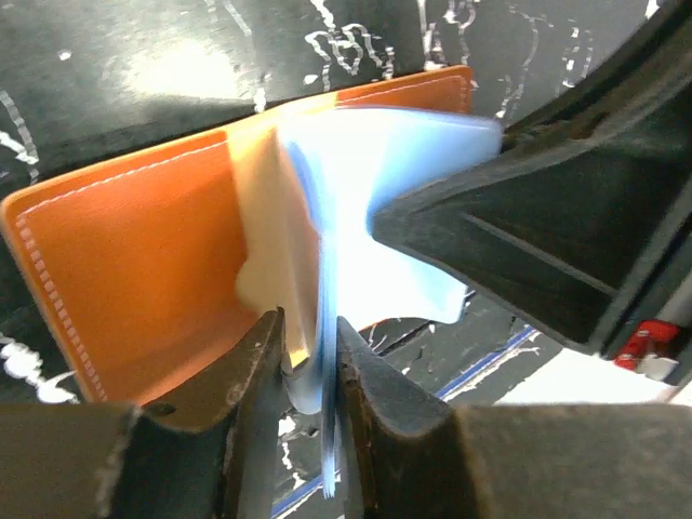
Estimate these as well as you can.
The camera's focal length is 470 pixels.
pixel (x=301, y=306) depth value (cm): 16.3
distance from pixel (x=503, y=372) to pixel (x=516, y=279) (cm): 20.3
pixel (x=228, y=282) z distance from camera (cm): 15.2
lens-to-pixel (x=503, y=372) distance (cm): 33.0
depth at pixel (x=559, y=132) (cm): 12.2
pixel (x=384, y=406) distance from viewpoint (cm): 7.5
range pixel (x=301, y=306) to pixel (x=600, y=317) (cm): 9.1
